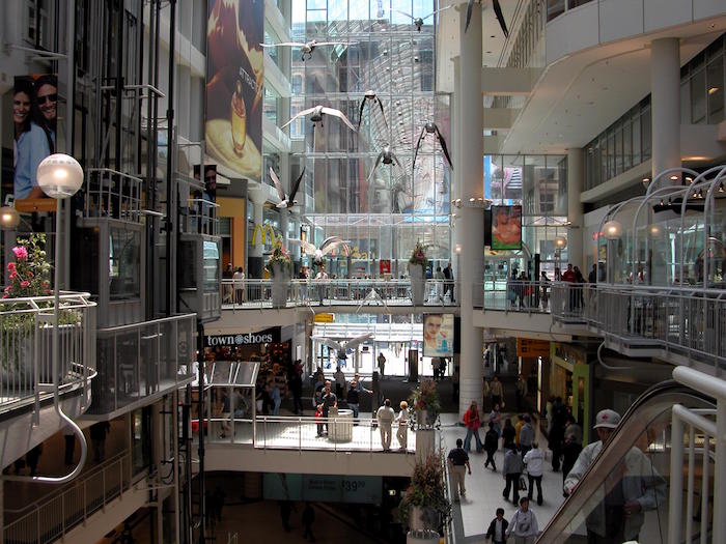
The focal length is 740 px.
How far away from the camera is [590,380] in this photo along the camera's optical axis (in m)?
19.2

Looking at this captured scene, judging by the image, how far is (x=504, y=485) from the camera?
54.2ft

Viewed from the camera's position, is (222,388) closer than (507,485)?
No

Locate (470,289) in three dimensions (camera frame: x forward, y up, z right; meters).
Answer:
(25.67, -0.61, 3.73)

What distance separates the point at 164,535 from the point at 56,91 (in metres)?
10.3

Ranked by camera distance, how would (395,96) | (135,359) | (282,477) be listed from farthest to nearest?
(395,96) > (282,477) > (135,359)

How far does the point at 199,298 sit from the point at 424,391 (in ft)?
20.2

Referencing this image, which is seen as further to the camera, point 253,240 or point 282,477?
point 253,240

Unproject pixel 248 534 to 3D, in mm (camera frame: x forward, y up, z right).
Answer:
(22047, -7821, -3416)

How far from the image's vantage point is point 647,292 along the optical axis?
1211cm

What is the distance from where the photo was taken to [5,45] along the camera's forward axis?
39.0ft

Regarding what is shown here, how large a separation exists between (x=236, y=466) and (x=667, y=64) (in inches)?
592

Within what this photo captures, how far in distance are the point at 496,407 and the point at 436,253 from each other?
26.6 m

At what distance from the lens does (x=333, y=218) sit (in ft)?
152

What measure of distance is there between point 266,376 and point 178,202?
38.4ft

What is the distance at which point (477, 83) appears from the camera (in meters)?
26.0

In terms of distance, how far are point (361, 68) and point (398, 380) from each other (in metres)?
20.6

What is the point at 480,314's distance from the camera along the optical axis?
24812 millimetres

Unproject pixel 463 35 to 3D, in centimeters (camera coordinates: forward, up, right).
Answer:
(2594, 829, 351)

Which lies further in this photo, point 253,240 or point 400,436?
point 253,240

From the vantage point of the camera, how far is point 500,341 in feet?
126

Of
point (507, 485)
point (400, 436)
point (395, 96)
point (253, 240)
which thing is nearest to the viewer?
point (507, 485)

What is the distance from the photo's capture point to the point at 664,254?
12.9 meters
